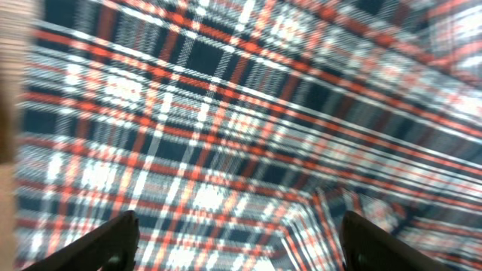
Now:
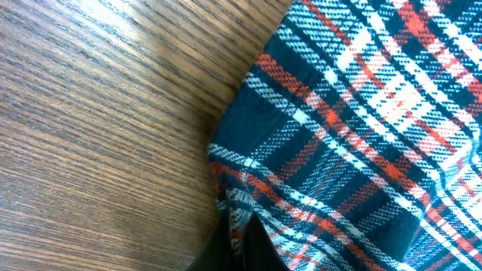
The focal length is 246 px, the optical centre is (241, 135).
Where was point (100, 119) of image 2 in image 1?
out of view
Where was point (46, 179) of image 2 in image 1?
out of view
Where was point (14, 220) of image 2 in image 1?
out of view
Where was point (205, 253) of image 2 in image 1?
on the gripper
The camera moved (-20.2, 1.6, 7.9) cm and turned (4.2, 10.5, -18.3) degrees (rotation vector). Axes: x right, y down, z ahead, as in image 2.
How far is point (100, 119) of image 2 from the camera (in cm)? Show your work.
Same point in image 1: out of view, so can't triangulate
Depth by eye ≈ 7.6 cm
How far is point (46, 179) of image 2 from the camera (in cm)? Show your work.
Same point in image 1: out of view, so can't triangulate
Depth by eye ≈ 8.1 cm
